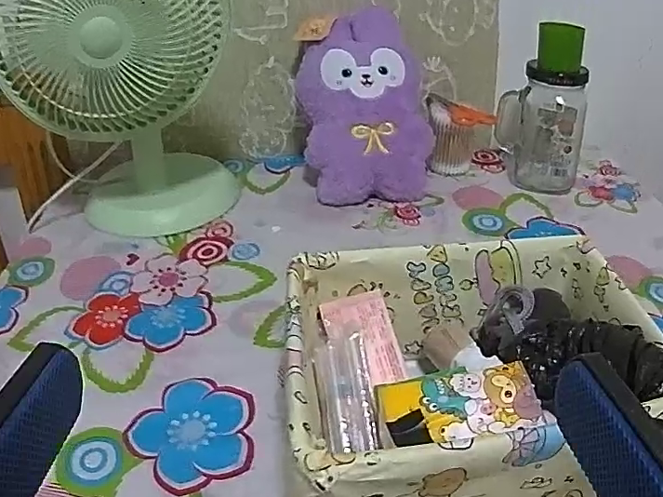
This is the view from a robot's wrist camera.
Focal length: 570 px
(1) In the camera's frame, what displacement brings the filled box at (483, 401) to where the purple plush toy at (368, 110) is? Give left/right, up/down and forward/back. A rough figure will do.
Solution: left: 0.03 m, up: 0.18 m and forward: 0.34 m
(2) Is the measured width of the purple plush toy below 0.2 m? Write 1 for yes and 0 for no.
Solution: 1
